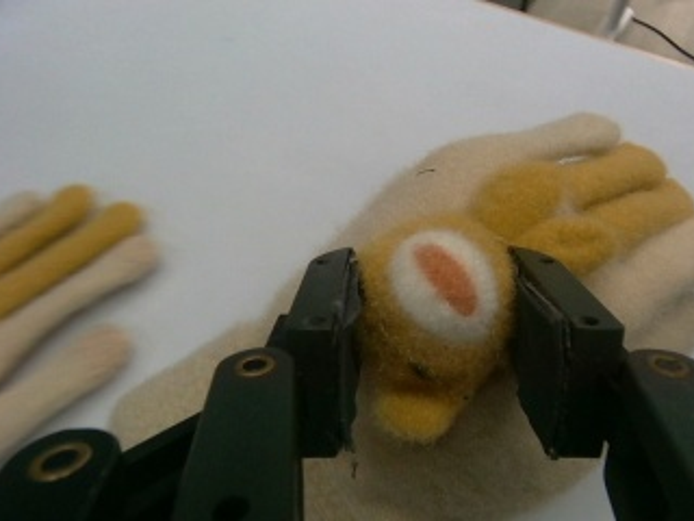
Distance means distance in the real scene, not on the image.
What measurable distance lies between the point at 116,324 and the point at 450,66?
22.3 centimetres

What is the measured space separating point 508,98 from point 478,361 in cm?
21.2

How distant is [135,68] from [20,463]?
276mm

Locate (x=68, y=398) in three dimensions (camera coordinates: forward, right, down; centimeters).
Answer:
(17.3, -9.6, 4.8)

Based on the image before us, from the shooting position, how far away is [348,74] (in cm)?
27.5

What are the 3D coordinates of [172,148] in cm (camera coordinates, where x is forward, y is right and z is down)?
(24.5, -8.7, -5.6)

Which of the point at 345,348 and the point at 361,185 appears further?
the point at 361,185

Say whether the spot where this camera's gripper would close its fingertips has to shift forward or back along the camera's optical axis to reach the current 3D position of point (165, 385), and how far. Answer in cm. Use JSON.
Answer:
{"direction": "forward", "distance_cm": 6.2}

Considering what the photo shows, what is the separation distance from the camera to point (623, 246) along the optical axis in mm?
122

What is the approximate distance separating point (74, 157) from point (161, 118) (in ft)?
0.15

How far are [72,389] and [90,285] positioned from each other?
0.04m

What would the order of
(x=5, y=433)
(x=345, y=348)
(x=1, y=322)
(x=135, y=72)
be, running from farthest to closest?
(x=135, y=72)
(x=1, y=322)
(x=5, y=433)
(x=345, y=348)

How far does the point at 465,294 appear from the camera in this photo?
8.8 centimetres

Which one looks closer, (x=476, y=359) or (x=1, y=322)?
(x=476, y=359)

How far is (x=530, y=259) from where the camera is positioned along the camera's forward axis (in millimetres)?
96

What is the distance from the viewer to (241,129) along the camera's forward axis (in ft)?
0.82

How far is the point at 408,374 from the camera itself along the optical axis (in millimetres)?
88

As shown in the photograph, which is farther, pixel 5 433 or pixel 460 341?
pixel 5 433

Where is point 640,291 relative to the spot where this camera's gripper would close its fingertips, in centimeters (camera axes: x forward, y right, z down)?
(0.5, 5.7, 0.2)

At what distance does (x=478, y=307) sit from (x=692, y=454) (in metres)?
0.04

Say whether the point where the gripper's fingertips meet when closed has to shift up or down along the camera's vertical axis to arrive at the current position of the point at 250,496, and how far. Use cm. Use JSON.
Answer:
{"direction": "down", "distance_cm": 1.8}

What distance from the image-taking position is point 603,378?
0.225ft

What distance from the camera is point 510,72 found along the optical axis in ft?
0.89

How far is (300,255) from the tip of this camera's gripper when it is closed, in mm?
100

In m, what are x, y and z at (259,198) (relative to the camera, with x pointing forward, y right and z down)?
(0.223, -0.040, -0.029)

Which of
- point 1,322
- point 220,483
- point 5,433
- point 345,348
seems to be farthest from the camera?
point 1,322

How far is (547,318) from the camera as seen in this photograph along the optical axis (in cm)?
7.5
